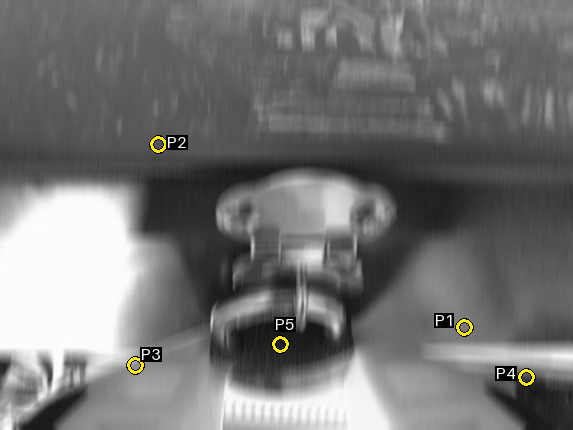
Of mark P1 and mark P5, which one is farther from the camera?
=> mark P1
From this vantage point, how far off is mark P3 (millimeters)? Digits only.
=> 71
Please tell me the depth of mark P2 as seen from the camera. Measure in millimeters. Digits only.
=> 45
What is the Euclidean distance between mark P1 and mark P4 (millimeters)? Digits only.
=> 406
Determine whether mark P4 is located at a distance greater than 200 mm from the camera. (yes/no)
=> yes
